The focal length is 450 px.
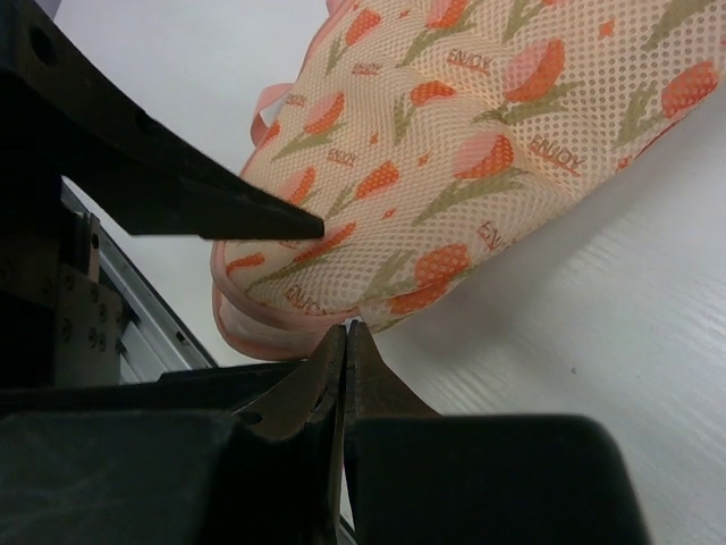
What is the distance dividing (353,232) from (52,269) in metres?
0.11

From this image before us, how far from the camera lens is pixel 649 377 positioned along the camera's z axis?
192 millimetres

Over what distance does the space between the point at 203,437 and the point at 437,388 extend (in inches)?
8.48

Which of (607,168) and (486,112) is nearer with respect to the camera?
(607,168)

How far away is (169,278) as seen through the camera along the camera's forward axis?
1.147 feet

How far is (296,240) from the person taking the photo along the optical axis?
0.18 m

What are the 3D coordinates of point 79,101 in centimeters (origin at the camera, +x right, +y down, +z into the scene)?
(-6.9, -4.2, 10.7)

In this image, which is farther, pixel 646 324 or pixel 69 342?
pixel 646 324

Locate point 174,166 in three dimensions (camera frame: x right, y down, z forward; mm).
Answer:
(-57, -33, 133)

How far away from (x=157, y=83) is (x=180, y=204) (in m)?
0.31

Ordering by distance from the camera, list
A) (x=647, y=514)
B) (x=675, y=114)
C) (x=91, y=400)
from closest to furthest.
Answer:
(x=91, y=400), (x=675, y=114), (x=647, y=514)

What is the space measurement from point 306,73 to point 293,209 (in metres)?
0.13

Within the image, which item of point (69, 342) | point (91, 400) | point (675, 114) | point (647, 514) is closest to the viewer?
point (91, 400)

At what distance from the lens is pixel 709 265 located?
0.607ft

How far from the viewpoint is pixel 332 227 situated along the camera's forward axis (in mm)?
197

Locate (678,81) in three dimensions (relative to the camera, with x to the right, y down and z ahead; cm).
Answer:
(11.5, -7.1, 16.3)

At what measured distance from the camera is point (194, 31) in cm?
36.8

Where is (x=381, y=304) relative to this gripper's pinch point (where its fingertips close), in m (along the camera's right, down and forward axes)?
(0.011, -0.008, 0.017)

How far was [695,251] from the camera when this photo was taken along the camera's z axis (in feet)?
0.62

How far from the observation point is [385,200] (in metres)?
0.19

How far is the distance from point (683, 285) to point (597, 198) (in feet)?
0.17

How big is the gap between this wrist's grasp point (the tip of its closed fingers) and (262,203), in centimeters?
5.5

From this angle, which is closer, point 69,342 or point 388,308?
point 69,342

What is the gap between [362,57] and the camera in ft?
0.78

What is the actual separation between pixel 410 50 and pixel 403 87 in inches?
0.97

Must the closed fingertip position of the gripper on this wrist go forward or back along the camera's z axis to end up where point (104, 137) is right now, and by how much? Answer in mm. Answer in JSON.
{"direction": "back", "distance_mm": 37}

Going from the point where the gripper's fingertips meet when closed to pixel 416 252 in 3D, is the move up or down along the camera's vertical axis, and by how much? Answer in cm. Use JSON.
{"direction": "up", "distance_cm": 2.8}
